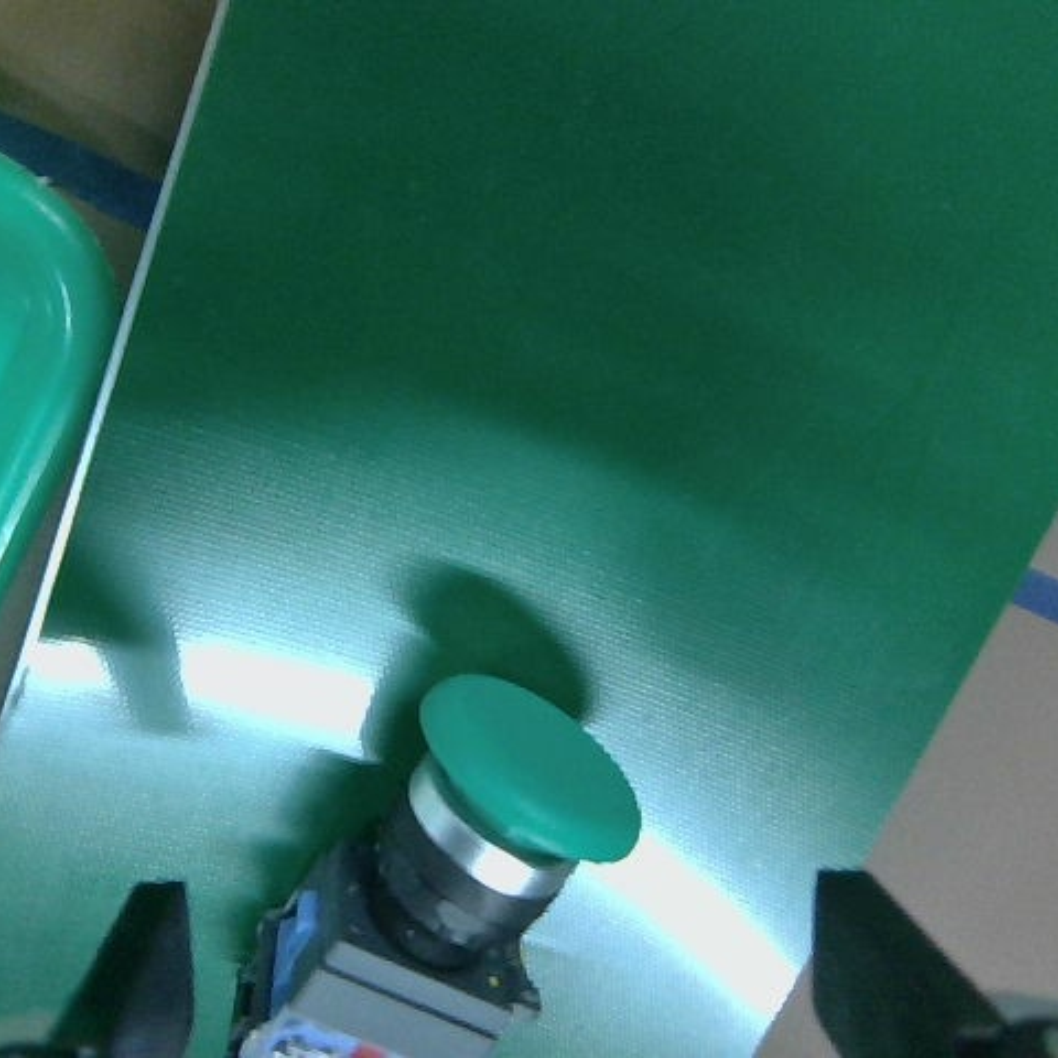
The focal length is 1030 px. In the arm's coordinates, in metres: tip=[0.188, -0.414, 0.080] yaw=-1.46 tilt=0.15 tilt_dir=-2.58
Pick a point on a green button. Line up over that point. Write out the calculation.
Green button: pixel (534, 781)
Where the gripper would land: (494, 898)
Offset right in the picture ≈ 0.005 m
Offset up in the picture ≈ 0.024 m
Picture right, in the arm's axes = (cos(yaw), sin(yaw)) = (cos(-1.46), sin(-1.46)) = (0.111, -0.994)
Picture up, in the arm's axes = (-sin(yaw), cos(yaw)) = (0.994, 0.111)
Move = offset right × picture right + offset up × picture up = 0.005 × (0.111, -0.994) + 0.024 × (0.994, 0.111) = (0.024, -0.002) m
Goal = tip + move = (0.188, -0.414) + (0.024, -0.002) = (0.212, -0.416) m
Length of the move = √(0.024² + (-0.002)²) = 0.024 m
Lined up to begin with (within 0.02 m)? 0.024 ≥ 0.02, so no
